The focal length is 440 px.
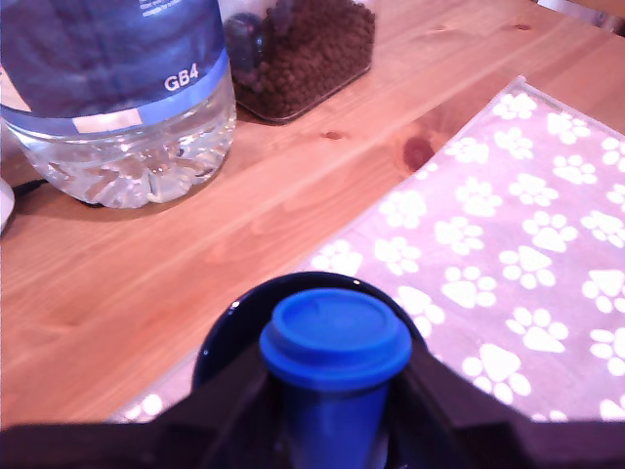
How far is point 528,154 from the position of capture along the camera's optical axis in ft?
1.118

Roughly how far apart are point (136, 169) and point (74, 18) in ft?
0.327

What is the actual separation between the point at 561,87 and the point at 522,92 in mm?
73

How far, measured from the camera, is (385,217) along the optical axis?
30.7 cm

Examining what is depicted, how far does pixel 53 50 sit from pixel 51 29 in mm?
10

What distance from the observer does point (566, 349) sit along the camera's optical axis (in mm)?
247

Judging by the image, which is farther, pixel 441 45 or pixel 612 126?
pixel 441 45

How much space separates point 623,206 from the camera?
313 mm

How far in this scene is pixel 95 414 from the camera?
23.0 centimetres

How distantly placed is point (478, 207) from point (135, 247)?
23.7 centimetres

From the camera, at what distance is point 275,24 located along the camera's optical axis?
33.3 cm

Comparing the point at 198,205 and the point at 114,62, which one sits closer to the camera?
the point at 114,62

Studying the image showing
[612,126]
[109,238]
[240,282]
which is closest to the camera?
[240,282]

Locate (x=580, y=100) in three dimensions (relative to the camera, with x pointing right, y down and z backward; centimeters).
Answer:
(24.0, -12.1, -39.9)

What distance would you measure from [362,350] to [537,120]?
13.29 inches

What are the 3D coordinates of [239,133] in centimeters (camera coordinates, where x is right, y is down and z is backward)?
(-6.0, -8.6, -37.4)

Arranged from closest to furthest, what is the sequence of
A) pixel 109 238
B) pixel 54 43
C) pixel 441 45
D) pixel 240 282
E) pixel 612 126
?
pixel 54 43, pixel 240 282, pixel 109 238, pixel 612 126, pixel 441 45

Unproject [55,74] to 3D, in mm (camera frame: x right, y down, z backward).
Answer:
(-130, -81, -226)

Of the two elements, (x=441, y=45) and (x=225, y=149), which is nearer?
(x=225, y=149)

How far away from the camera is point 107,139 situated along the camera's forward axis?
26.2 centimetres

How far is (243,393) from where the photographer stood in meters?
0.090

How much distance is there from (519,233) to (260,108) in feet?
0.737

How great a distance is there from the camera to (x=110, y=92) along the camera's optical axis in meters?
0.240
